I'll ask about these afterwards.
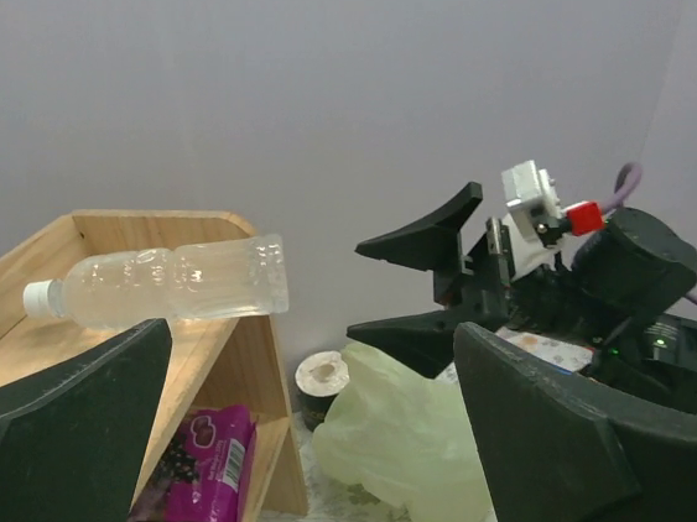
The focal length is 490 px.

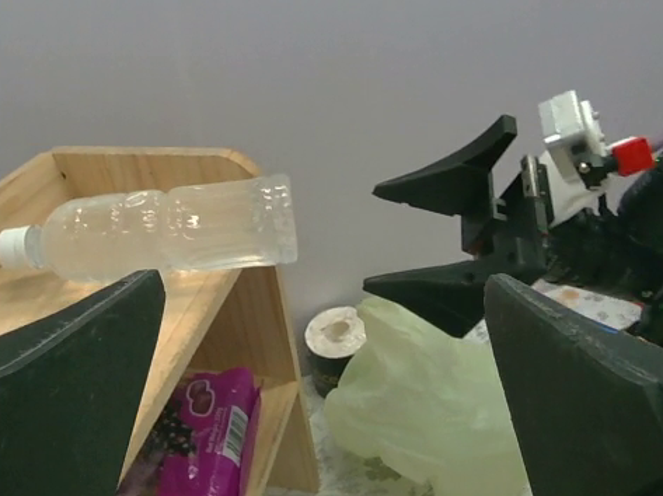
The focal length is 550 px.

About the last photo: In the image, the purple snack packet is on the left.
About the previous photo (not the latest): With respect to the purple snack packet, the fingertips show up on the right side of the frame.
